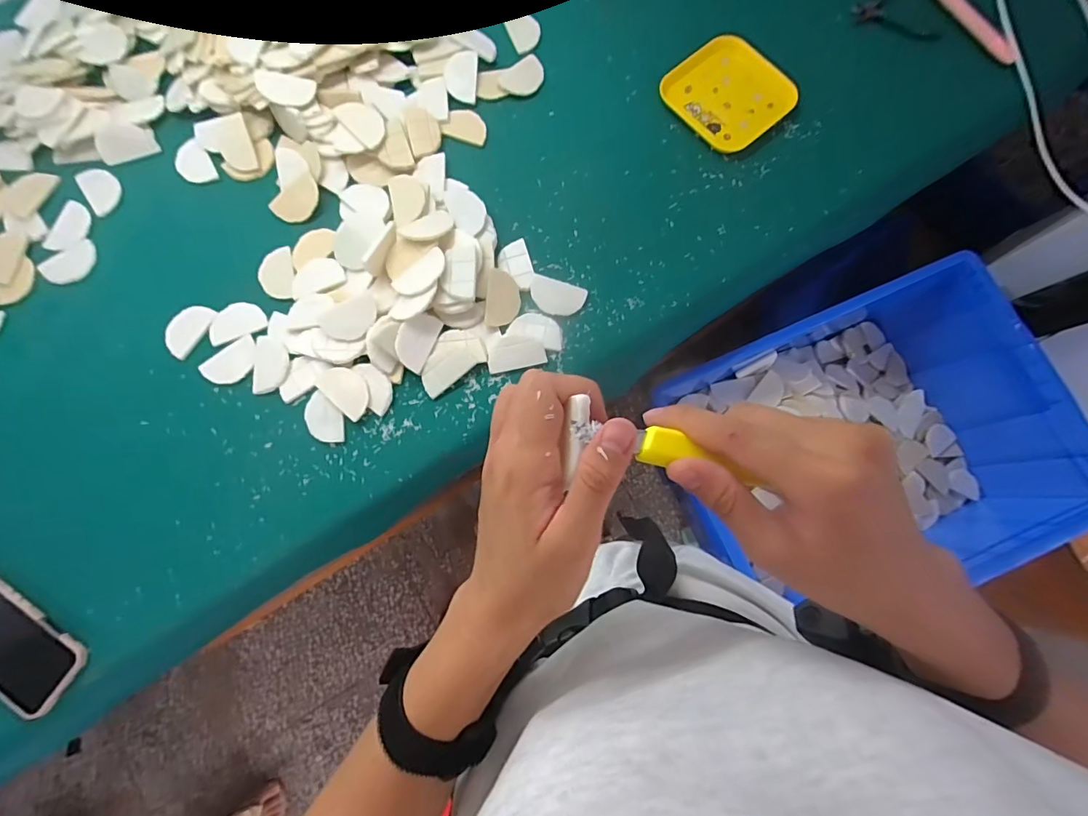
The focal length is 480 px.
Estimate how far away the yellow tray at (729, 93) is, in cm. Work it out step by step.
Edges: (691, 55), (767, 131)
Real size ~ 14.4 cm
Apparent size = sqrt((767 - 691)**2 + (131 - 55)**2) = 107 px
Depth = focal length * real size / apparent size = 480 * 14.4 / 107 = 64.6 cm
